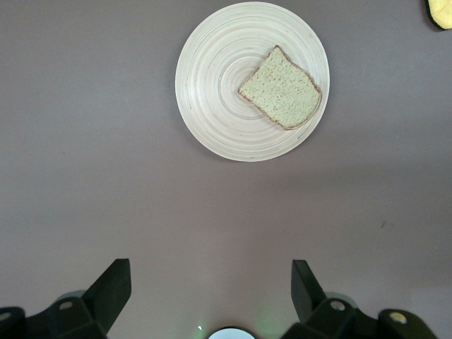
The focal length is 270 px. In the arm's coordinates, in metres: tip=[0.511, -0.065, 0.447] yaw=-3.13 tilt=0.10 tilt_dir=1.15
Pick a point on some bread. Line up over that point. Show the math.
Bread: pixel (281, 89)
Going straight down, the gripper lands at: (231, 164)
Offset right in the image: about 0.102 m
Offset up in the image: about 0.154 m
Image right, in the arm's axes = (cos(yaw), sin(yaw)) = (cos(-3.13), sin(-3.13)) = (-1.000, -0.012)
Image up, in the arm's axes = (-sin(yaw), cos(yaw)) = (0.012, -1.000)
Move = offset right * image right + offset up * image up = 0.102 * (-1.000, -0.012) + 0.154 * (0.012, -1.000) = (-0.100, -0.155) m
Goal = tip + move = (0.511, -0.065) + (-0.100, -0.155) = (0.411, -0.220) m
Distance to move = sqrt((-0.100)^2 + (-0.155)^2) = 0.184 m
Lined up to begin with (within 0.02 m)? 0.184 >= 0.02, so no
